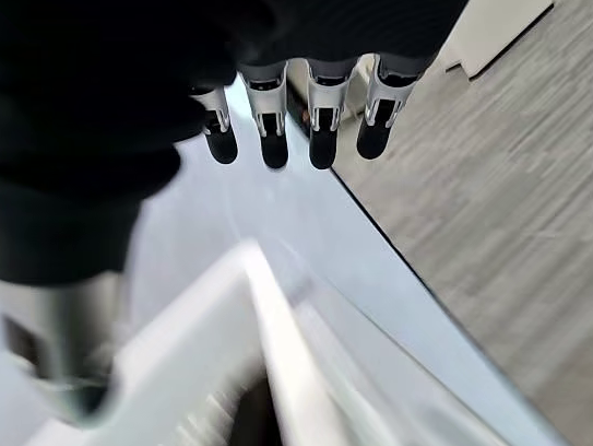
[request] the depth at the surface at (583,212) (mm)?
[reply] 1345
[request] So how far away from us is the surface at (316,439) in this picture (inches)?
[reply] 5.5
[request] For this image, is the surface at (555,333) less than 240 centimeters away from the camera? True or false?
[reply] True
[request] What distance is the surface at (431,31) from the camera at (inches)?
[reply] 2.9
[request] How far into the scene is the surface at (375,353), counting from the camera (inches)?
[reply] 10.9
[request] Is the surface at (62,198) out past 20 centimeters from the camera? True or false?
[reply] False
